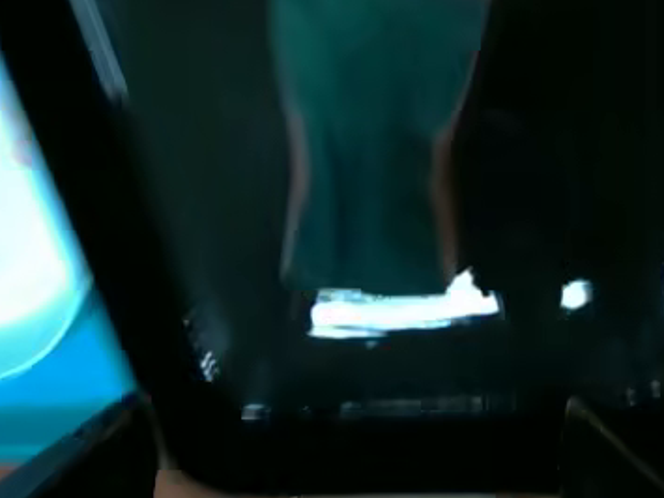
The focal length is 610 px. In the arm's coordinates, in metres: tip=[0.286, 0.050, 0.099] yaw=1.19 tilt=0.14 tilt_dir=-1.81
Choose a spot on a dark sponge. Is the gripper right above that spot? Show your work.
Dark sponge: pixel (371, 152)
Going straight down, the gripper lands at: (402, 176)
Gap right in the picture: about -0.010 m
Gap up in the picture: about 0.007 m
Picture right, in the arm's axes = (cos(yaw), sin(yaw)) = (cos(1.19), sin(1.19)) = (0.372, 0.928)
Picture up, in the arm's axes = (-sin(yaw), cos(yaw)) = (-0.928, 0.372)
Move = gap right * picture right + gap up * picture up = -0.010 * (0.372, 0.928) + 0.007 * (-0.928, 0.372) = (-0.010, -0.007) m
Goal = tip + move = (0.286, 0.050) + (-0.010, -0.007) = (0.276, 0.043) m
Distance to move = sqrt((-0.010)^2 + (-0.007)^2) = 0.012 m
Lined up (within 0.02 m)? 0.012 < 0.02, so yes
